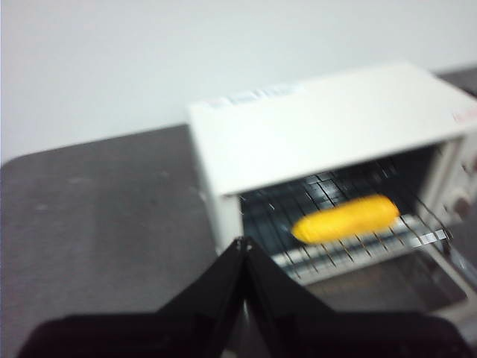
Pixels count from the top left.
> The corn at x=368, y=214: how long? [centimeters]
13.5 cm
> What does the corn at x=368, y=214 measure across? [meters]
0.039 m
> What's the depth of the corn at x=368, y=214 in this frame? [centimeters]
41.7 cm
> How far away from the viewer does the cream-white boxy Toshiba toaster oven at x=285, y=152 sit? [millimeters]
372 mm
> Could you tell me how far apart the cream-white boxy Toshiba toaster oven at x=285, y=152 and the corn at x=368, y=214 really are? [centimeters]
13.7 cm
